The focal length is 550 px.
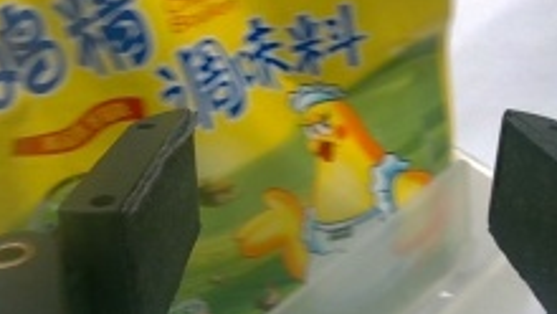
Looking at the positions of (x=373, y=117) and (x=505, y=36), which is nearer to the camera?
(x=373, y=117)

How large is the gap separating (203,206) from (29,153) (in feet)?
0.139

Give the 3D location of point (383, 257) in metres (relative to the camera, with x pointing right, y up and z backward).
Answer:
(0.034, -0.032, -0.175)

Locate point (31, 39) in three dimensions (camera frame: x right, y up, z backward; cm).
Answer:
(-5.3, 2.5, -12.2)

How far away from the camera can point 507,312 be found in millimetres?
195

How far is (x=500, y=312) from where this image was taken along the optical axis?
0.642 feet

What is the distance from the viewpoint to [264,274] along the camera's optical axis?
0.158 m

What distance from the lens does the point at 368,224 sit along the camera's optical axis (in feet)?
0.538

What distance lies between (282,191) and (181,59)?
0.044 metres

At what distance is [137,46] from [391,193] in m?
0.084

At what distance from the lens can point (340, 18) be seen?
14.1cm

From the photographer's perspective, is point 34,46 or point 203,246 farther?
point 203,246

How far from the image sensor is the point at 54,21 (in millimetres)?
122

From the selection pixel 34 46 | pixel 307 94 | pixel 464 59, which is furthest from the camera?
pixel 464 59

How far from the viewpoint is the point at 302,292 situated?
6.49 inches

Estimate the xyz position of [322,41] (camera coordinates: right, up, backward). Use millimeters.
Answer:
(12, 30, -142)

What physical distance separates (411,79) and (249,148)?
0.053 m

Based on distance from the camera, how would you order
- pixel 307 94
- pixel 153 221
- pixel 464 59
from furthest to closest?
1. pixel 464 59
2. pixel 307 94
3. pixel 153 221

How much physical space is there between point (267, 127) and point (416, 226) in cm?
6.7

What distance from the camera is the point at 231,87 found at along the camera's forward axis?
13.5 cm

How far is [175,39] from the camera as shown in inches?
5.05

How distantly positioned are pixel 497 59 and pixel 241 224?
20.4 cm

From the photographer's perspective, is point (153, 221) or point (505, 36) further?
point (505, 36)
